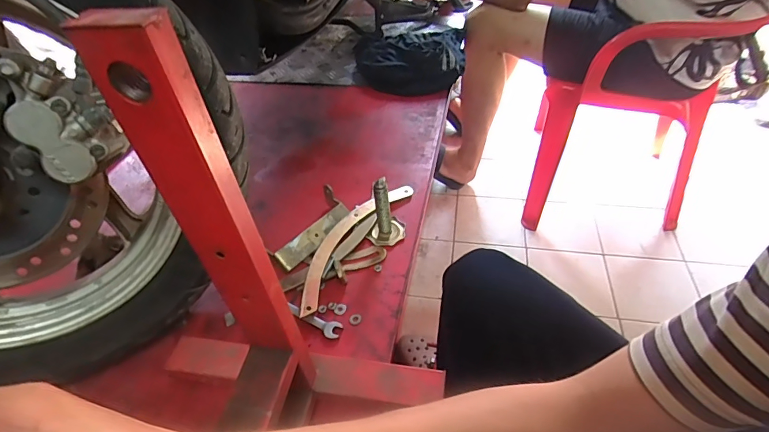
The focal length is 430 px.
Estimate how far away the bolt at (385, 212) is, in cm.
57.5
